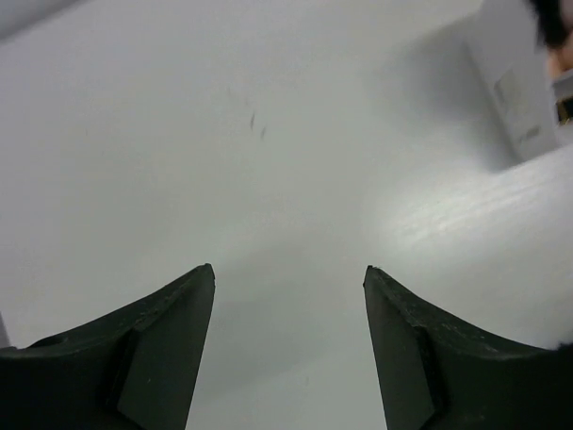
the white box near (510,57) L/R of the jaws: right
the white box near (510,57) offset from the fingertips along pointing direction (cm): 21.8
